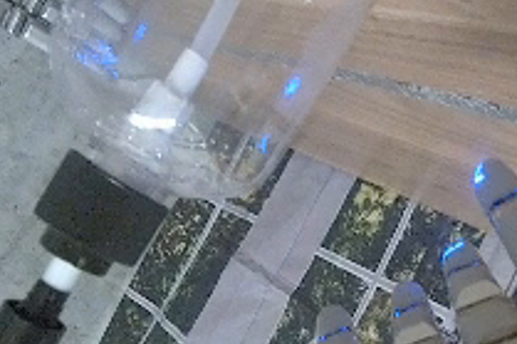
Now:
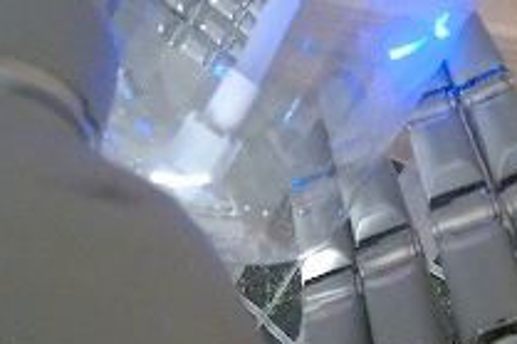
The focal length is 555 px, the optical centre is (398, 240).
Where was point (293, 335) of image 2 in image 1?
[184, 329]
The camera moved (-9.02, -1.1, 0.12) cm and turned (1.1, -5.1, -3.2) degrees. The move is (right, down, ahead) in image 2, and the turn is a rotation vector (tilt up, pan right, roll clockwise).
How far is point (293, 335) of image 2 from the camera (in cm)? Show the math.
Match in image 1: (184, 329)
Lens distortion: small, but non-square pixels can throw off triangulation
Depth ≈ 85.2 cm
